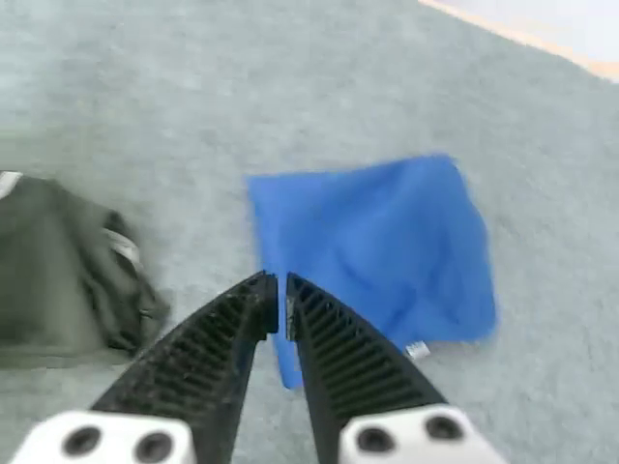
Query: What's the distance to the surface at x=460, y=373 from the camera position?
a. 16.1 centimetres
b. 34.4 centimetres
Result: b
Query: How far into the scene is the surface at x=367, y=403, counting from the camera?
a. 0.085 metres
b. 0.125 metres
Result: a
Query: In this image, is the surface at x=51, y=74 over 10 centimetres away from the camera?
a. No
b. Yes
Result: b
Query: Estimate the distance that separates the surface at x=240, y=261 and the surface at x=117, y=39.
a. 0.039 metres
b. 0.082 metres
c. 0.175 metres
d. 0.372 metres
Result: c
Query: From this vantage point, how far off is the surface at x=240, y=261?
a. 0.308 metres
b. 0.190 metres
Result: a
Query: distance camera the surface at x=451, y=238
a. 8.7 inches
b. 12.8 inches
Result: b
